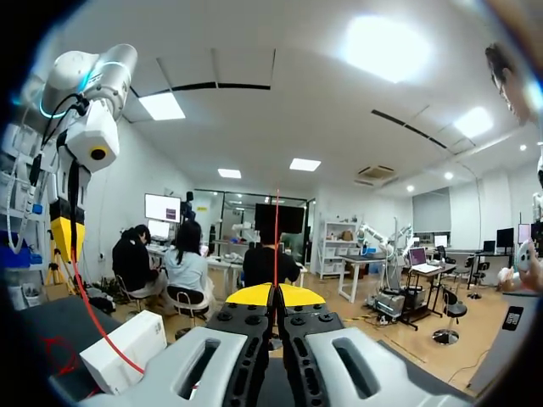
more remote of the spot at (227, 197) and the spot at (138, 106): The spot at (227, 197)
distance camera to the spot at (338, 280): 3.96 m
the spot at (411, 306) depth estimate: 1.62 m
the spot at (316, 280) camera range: 4.02 m
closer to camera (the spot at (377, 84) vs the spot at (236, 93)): The spot at (377, 84)
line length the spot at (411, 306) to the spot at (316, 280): 2.58 m
